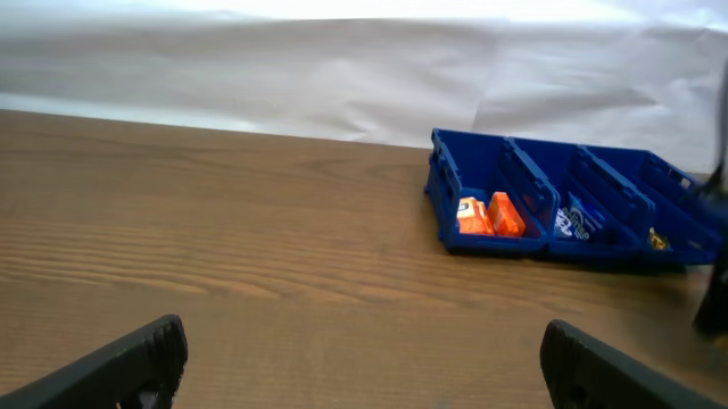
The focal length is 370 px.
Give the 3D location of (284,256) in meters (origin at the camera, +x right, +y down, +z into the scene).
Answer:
(-0.071, 0.051, 0.369)

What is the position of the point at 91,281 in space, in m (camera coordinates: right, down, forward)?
(-0.229, 0.065, 0.316)

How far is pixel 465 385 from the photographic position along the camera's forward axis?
26.9cm

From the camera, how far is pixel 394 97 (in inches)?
22.56

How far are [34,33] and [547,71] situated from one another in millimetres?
756

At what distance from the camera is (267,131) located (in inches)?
24.13

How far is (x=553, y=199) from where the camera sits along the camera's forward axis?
36.2 cm

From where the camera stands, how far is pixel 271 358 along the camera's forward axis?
0.896 feet

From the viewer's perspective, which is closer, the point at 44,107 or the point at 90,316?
the point at 90,316

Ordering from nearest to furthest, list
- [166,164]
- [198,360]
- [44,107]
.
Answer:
1. [198,360]
2. [166,164]
3. [44,107]

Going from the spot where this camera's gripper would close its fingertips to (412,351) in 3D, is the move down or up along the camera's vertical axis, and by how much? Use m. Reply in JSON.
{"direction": "down", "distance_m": 0.079}

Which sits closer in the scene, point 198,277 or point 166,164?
point 198,277

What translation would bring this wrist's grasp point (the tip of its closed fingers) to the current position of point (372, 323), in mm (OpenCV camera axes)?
(14, 63, 212)

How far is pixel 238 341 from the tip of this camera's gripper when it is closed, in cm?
21.7

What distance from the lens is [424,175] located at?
544mm

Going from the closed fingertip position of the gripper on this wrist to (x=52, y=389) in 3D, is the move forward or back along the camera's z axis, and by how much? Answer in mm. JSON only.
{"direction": "back", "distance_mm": 34}

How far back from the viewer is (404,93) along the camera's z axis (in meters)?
0.570

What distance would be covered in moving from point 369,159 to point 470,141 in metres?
0.159

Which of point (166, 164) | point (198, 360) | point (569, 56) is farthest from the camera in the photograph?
point (569, 56)

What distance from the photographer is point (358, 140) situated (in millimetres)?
618

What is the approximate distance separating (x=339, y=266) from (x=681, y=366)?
0.300 m

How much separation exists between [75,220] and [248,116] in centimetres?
29.6

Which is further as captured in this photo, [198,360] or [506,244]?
[506,244]

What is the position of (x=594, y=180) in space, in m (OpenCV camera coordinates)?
(0.286, -0.031, 0.439)

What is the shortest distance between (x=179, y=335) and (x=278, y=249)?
0.919ft

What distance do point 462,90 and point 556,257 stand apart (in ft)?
0.961

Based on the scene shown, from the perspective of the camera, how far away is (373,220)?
17.09 inches
